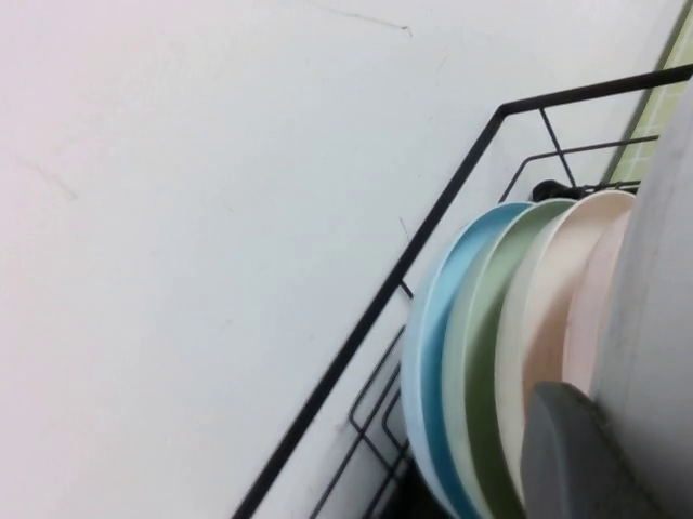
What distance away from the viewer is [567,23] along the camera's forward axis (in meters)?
0.541

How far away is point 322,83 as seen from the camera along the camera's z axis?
404 millimetres

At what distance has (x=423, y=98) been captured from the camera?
0.454m

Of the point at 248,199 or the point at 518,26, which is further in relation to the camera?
the point at 518,26

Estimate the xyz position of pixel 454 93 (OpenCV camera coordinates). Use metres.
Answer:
(0.080, -0.126, 0.471)

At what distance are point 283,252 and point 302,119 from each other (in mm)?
82

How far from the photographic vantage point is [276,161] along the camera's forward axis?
0.389m

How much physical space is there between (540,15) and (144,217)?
14.11 inches

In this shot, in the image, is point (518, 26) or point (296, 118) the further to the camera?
point (518, 26)

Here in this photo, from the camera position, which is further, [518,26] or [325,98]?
[518,26]

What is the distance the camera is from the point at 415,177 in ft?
1.488

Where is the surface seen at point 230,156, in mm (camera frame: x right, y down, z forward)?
(-64, -64, 372)

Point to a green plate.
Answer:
(476, 369)

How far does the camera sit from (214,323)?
0.371 meters

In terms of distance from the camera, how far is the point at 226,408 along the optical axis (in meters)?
0.376

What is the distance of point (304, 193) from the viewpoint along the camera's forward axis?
402 millimetres

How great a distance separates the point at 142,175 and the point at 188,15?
90mm

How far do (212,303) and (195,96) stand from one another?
11.4 centimetres
